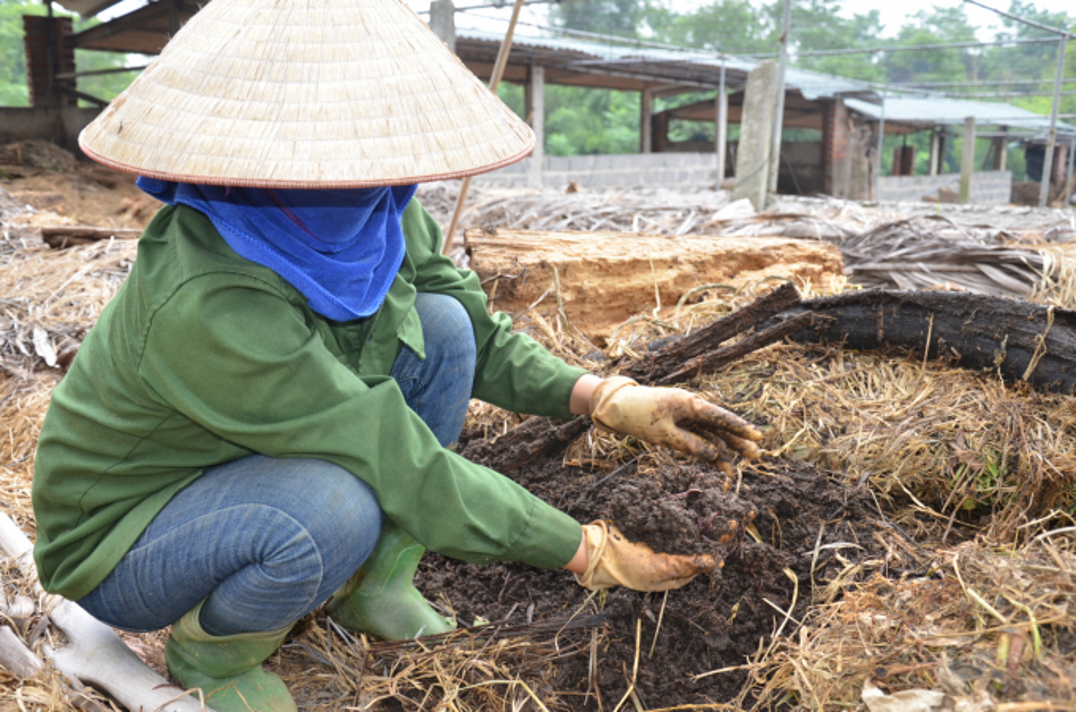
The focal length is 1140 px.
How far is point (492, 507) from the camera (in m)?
1.060
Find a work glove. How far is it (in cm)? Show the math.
Location: (673, 421)
Edge pixels: (592, 396), (761, 451)
Span in pixels = √((761 − 592)² + (451 − 396)²) = 178 px
Physical span ≈ 19.2 cm
Depth = focal length × physical span ÷ span in pixels = 1140 × 19.2 ÷ 178 = 123.0 cm
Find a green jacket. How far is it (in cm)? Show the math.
Location: (276, 401)
Edge pixels: (53, 401), (565, 405)
Span in pixels = √((565 − 53)² + (405 − 401)²) = 512 px
Physical span ≈ 47.0 cm
Depth = focal length × physical span ÷ span in pixels = 1140 × 47.0 ÷ 512 = 104.6 cm
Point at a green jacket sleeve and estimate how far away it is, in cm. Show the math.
Location: (336, 420)
Edge pixels: (159, 312), (564, 562)
Span in pixels = √((564 − 159)² + (562 − 312)²) = 476 px
Physical span ≈ 42.7 cm
Depth = focal length × physical span ÷ span in pixels = 1140 × 42.7 ÷ 476 = 102.3 cm
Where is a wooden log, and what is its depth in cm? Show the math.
Location: (632, 271)
Edge pixels: (480, 274), (841, 265)
Span in pixels = √((841 − 480)² + (274 − 265)²) = 361 px
Physical span ≈ 61.8 cm
Depth = focal length × physical span ÷ span in pixels = 1140 × 61.8 ÷ 361 = 195.2 cm
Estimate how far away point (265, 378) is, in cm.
100.1
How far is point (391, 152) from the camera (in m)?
0.982
